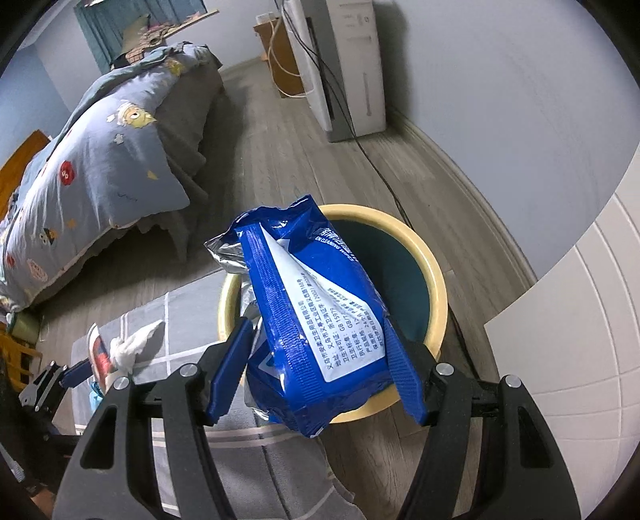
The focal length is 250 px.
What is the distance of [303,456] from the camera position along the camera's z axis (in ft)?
0.784

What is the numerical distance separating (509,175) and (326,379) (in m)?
0.545

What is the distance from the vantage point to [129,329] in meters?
0.335

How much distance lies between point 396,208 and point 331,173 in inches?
9.75

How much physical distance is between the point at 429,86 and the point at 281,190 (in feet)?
1.851

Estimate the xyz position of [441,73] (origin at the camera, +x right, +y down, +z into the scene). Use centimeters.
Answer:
(31.7, -48.0, 42.6)

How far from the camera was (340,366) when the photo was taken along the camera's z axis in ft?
0.309

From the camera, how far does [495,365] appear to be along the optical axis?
38.1cm

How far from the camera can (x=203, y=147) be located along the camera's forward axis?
1.082 meters

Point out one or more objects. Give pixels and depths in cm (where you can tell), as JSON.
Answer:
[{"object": "cup", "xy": [98, 352]}, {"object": "blue quilt", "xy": [100, 171]}, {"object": "white crumpled tissue", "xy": [133, 343], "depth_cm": 28.6}]

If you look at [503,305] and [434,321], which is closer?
[434,321]

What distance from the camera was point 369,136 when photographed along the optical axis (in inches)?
32.54

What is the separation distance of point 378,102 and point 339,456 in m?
1.024

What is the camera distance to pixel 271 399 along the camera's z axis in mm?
97

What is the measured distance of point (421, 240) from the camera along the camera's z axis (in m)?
0.269

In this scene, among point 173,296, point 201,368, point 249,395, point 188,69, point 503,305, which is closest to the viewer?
point 201,368

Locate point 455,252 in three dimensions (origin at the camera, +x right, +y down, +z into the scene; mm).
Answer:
(334, -23, 529)
